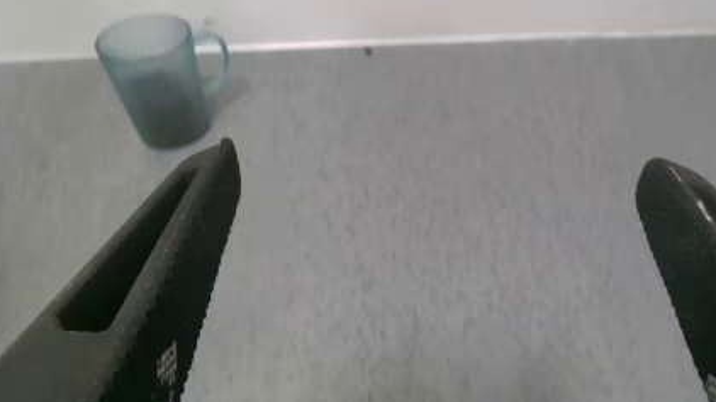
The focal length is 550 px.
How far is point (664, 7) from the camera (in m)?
0.70
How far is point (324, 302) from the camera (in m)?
0.43
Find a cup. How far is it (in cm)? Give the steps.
Pixel: (133, 38)
Edge pixels: (145, 15), (203, 132)
Size in pixels = √((203 - 145)² + (132 - 15)²) = 131 px
Physical size ≈ 12.4 cm
Distance from the camera = focal length · physical size / size in pixels = 550 · 12.4 / 131 = 52.1 cm
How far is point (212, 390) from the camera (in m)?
0.38
